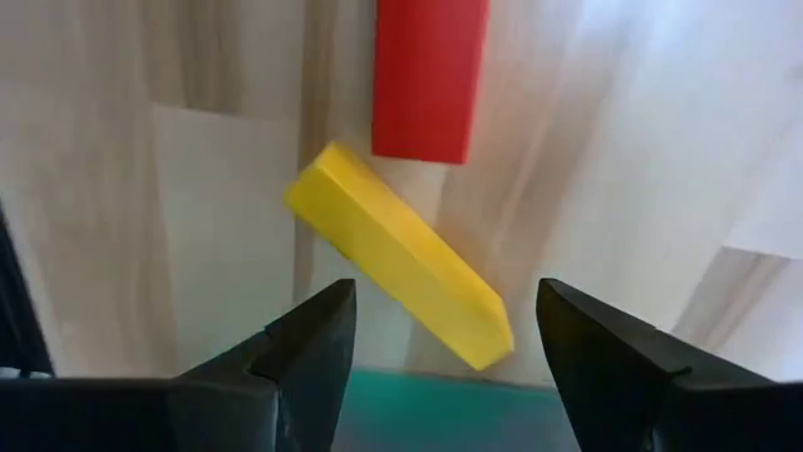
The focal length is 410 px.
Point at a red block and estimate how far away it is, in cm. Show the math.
Position in the image: (429, 78)
Opposite edges: (374, 72), (478, 83)
Apparent size = √((478 − 374)² + (83 − 72)²) = 105 px
True size ≈ 2.4 cm
Depth = focal length × true size ÷ apparent size = 410 × 2.4 ÷ 105 = 9.4 cm
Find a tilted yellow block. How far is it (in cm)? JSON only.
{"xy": [400, 255], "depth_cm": 10.5}
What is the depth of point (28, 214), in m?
0.134
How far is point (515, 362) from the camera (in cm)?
15.3
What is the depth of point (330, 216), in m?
0.101
